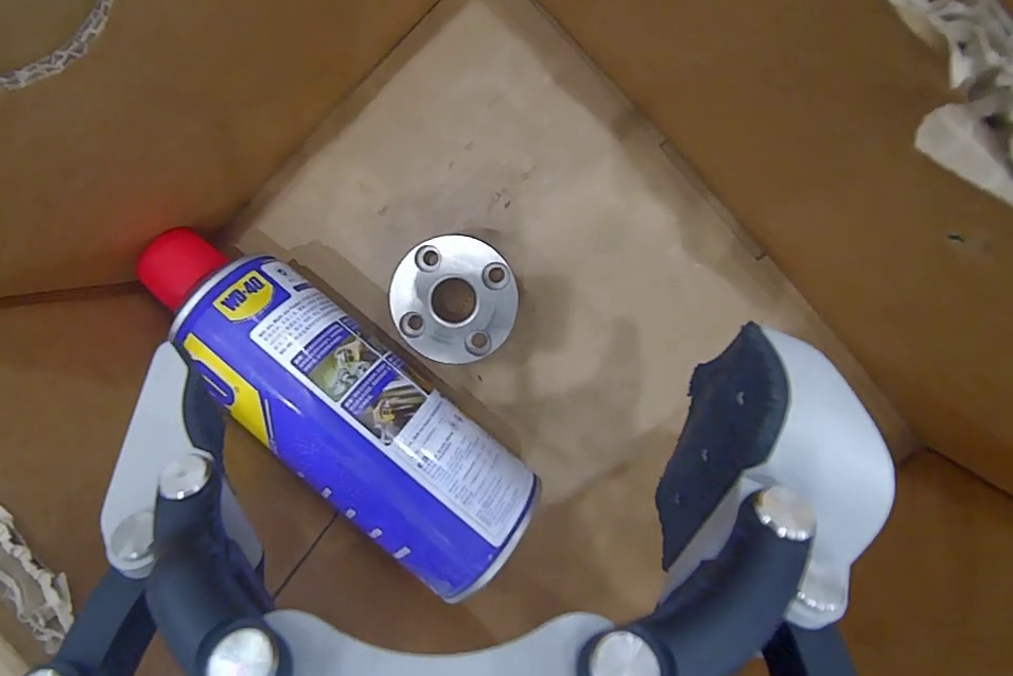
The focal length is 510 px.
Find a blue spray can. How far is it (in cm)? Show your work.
Pixel: (359, 414)
Opposite edges: (202, 281), (508, 556)
Size in the image = √((508 − 202)² + (556 − 281)²) = 411 px
Physical size ≈ 15.7 cm
Distance = focal length × physical size / size in the image = 510 × 15.7 / 411 = 19.5 cm
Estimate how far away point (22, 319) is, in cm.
17.6
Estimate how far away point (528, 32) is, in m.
0.21
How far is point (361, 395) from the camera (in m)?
0.20
